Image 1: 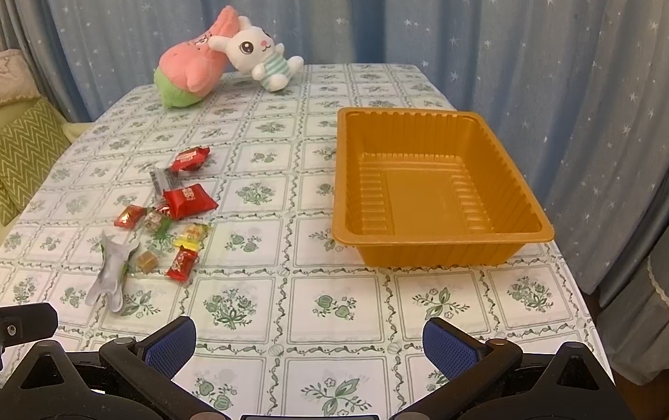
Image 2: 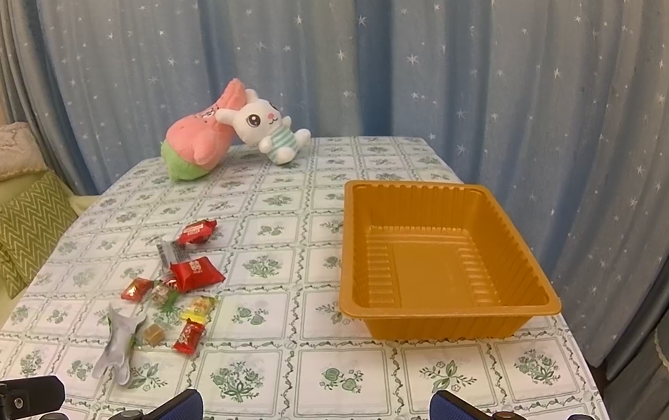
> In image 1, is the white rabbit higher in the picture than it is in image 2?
Yes.
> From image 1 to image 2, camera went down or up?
Up.
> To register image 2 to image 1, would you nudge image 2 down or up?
Up.
